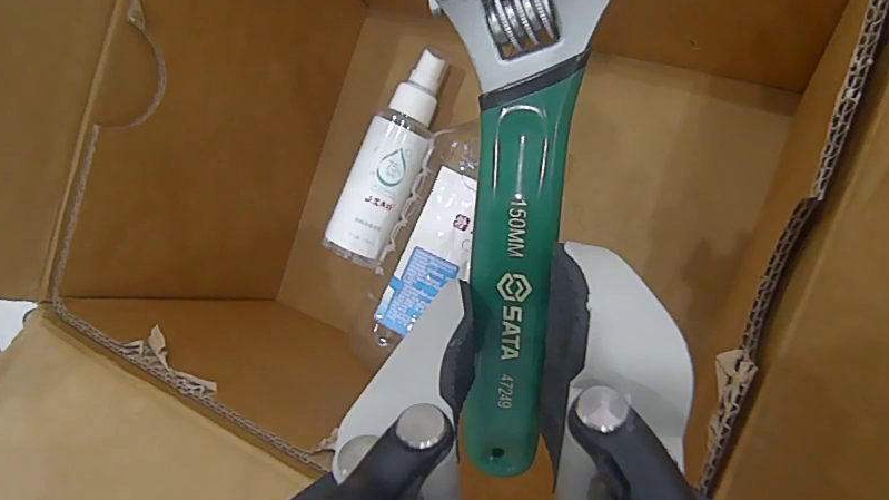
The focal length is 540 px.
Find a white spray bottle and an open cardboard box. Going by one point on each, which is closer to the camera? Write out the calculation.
White spray bottle: pixel (382, 169), depth: about 32.0 cm
Open cardboard box: pixel (15, 0), depth: about 20.1 cm
Compare the depths: 20.1 < 32.0
Answer: open cardboard box
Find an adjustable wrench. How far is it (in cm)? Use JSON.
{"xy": [522, 91], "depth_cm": 10.7}
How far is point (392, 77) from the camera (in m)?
0.36
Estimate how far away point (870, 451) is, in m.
0.11
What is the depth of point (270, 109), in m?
0.32
